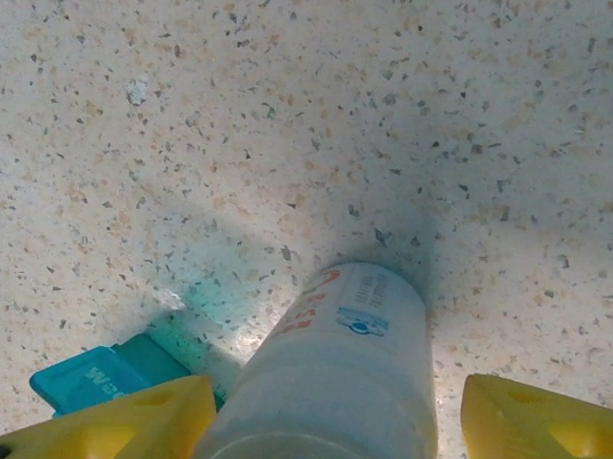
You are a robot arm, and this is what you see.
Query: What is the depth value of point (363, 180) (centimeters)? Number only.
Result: 13.7
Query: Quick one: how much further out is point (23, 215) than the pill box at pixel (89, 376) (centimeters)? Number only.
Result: 4.1
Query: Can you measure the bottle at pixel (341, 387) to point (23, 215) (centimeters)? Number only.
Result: 15.0
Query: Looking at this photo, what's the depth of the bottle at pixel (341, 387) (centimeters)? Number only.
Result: 7.6
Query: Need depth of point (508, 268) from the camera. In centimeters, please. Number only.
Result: 13.1
